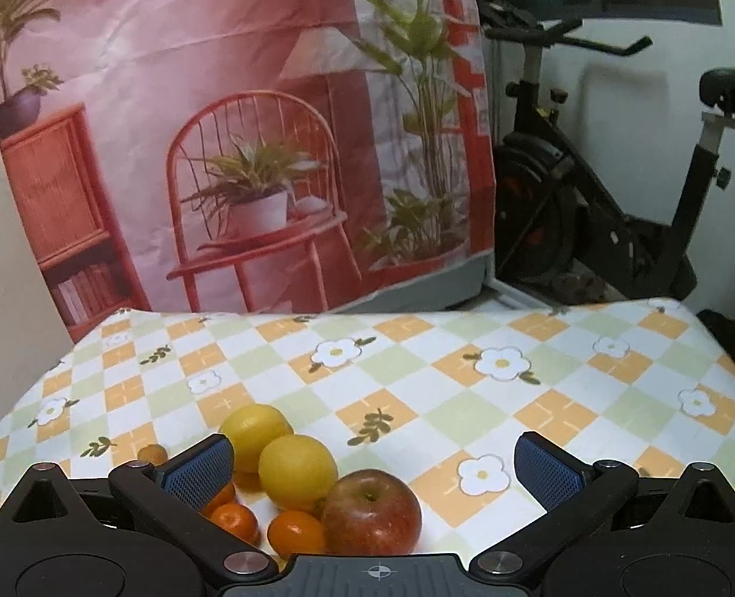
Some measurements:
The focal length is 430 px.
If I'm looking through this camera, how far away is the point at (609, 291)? 127cm.
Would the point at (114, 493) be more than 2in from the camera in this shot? Yes.
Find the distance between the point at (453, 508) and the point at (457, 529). 2cm.
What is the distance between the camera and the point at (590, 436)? 31cm.
